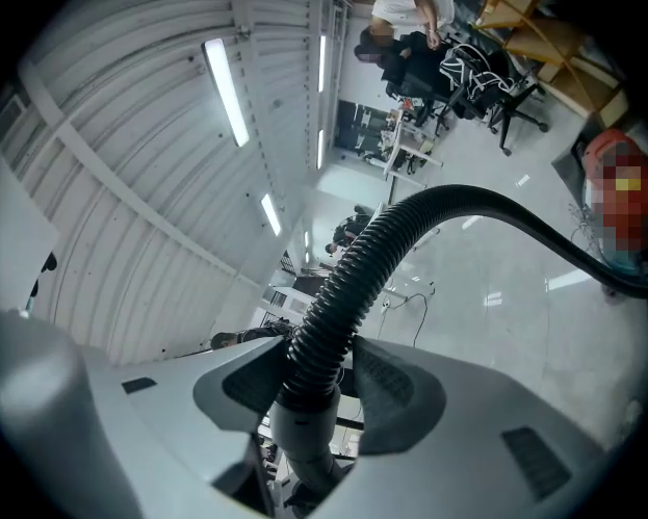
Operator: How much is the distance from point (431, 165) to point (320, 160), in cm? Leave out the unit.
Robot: 293.4
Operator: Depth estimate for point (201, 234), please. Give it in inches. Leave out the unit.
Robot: 72.9
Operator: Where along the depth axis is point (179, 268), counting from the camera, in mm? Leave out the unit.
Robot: 1641
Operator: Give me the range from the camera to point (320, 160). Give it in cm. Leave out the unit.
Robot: 406.8
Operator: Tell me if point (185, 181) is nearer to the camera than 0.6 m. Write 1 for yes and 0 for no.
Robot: 0
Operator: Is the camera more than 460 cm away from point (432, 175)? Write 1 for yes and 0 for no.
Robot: 0
